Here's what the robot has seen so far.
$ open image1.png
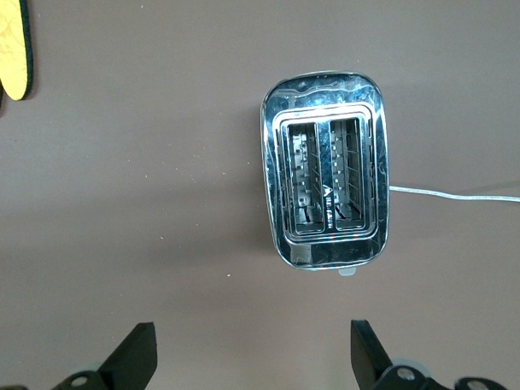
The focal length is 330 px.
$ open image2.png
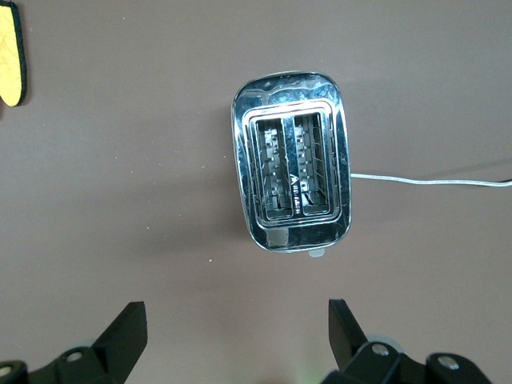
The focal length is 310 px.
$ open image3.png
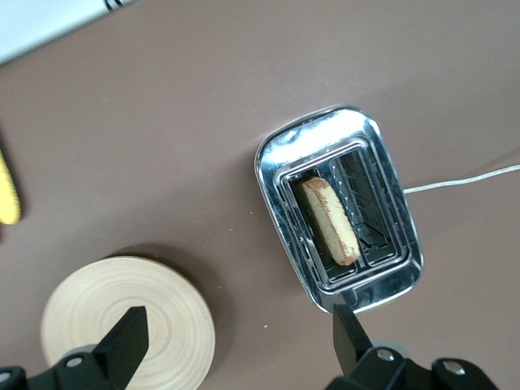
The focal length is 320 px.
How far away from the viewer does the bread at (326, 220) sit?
0.362 metres
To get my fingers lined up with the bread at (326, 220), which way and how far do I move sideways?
0.087 metres to the right
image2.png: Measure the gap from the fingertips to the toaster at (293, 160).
0.282 metres
